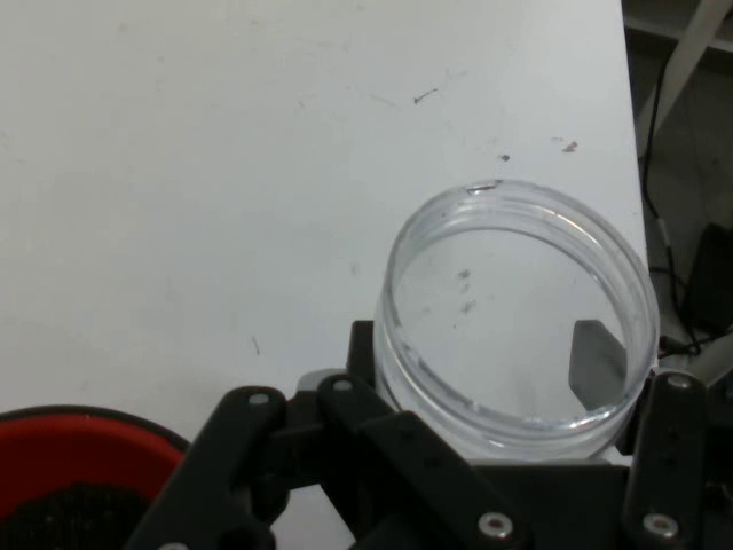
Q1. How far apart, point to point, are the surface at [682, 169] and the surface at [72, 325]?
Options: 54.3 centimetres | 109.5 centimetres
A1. 109.5 centimetres

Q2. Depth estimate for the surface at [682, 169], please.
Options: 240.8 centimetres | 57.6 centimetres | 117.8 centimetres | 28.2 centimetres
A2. 117.8 centimetres

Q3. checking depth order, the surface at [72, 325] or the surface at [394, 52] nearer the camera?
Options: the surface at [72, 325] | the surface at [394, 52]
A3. the surface at [72, 325]

